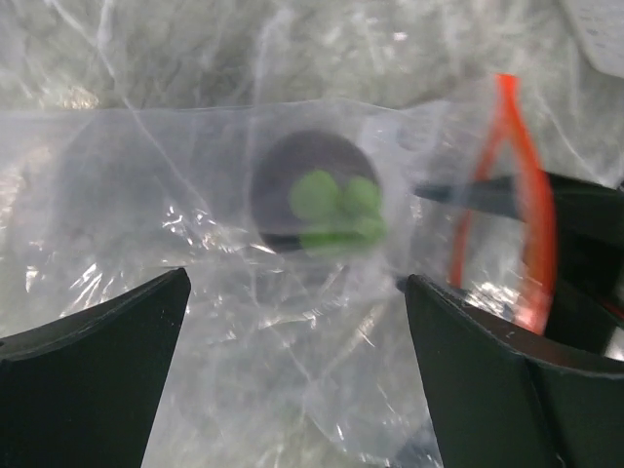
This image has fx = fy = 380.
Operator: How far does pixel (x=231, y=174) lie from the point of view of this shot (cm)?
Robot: 20.3 centimetres
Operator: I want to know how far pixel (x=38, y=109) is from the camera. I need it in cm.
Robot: 16.1 centimetres
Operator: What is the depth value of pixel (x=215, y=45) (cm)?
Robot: 18.1 centimetres
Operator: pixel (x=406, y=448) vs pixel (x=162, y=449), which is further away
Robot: pixel (x=406, y=448)
